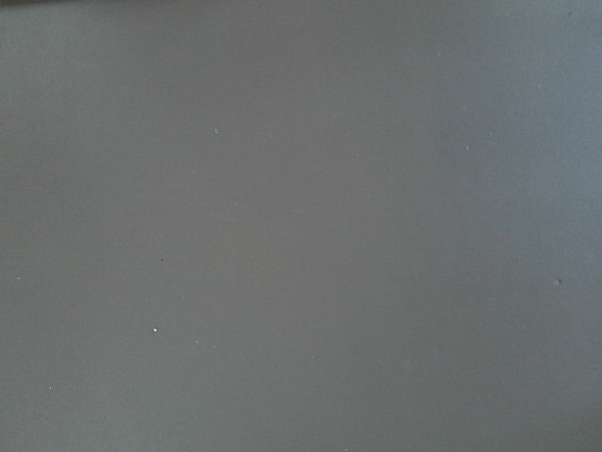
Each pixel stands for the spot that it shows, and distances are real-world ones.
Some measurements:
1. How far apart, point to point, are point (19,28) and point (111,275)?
23.6 cm
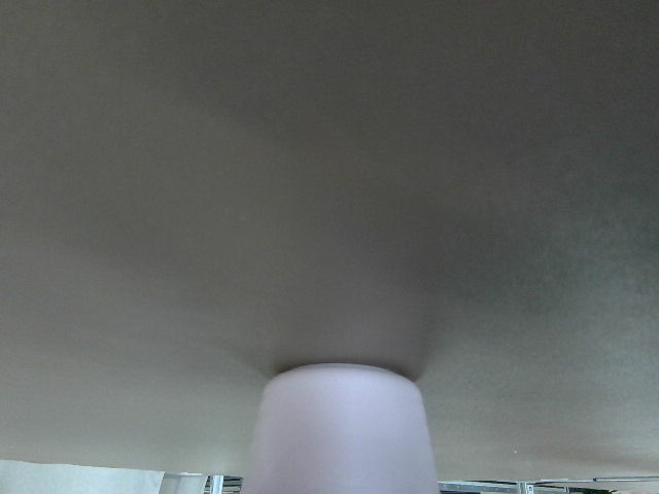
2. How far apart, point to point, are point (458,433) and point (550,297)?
22.3 cm
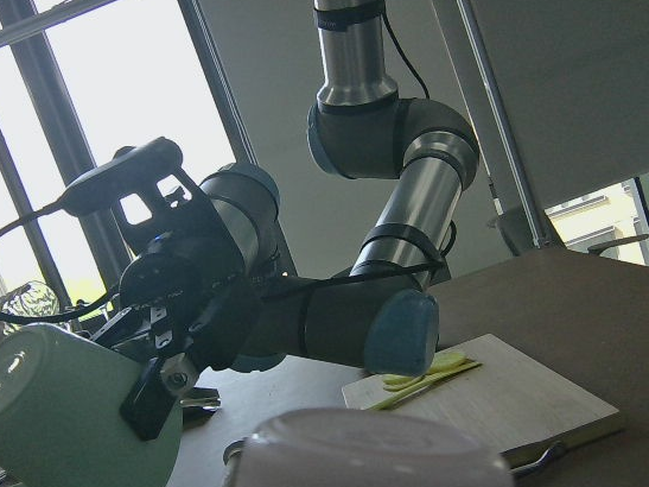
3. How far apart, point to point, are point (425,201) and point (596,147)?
227.8 cm
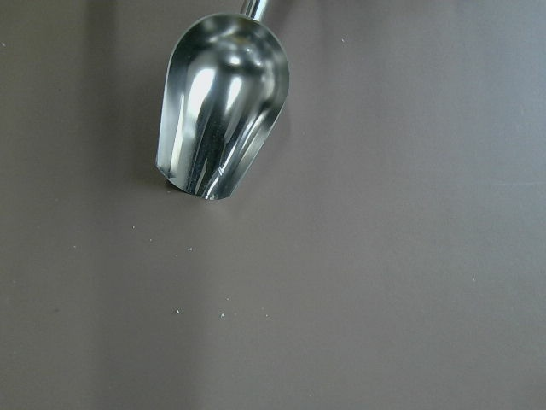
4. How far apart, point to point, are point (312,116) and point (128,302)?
23.0 cm
